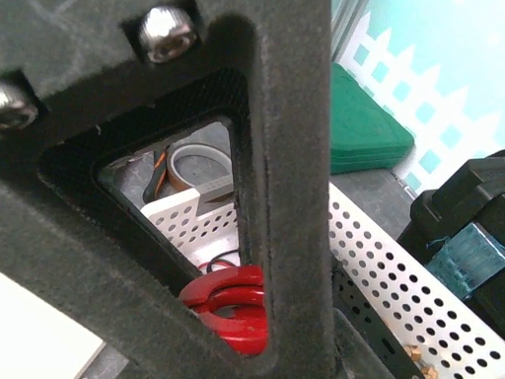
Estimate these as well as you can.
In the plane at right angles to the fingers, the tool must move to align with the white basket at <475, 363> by 21cm right and 22cm down.
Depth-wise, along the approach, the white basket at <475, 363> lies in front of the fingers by 18cm.
